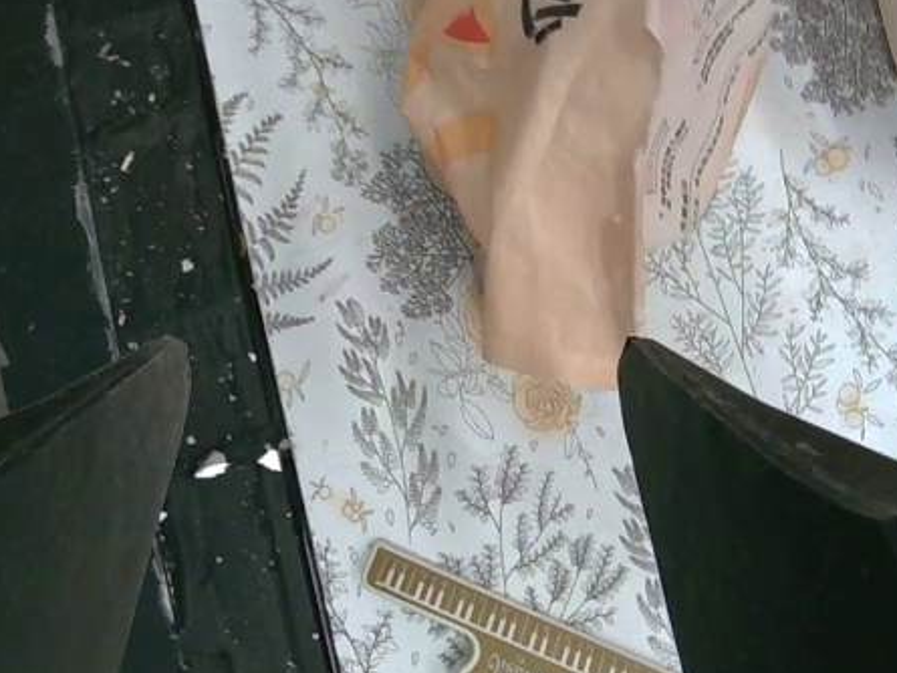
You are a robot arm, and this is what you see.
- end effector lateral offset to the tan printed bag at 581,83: right: 4cm
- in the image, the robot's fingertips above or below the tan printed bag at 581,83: below
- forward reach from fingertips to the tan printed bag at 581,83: 7cm
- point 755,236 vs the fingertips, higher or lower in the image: higher
